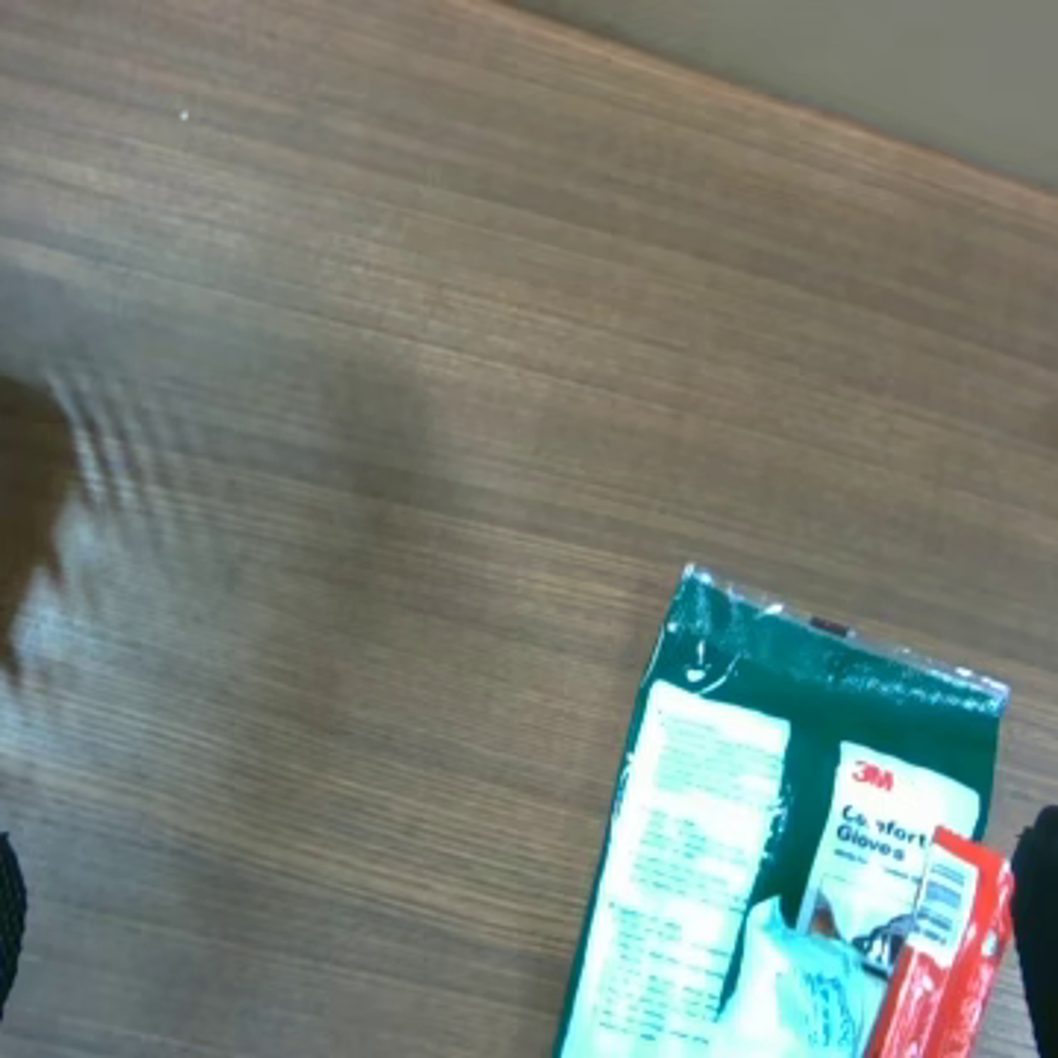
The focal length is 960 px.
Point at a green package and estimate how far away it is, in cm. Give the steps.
Pixel: (815, 739)
Edges: (616, 809), (918, 884)
Span in the image = √((918 - 616)² + (884 - 809)²) = 311 px
Actual span ≈ 10.9 cm
Distance from the camera = focal length × actual span / span in the image = 960 × 10.9 / 311 = 33.6 cm
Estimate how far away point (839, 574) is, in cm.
37.8
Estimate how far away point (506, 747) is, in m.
0.340
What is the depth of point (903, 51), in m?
0.408
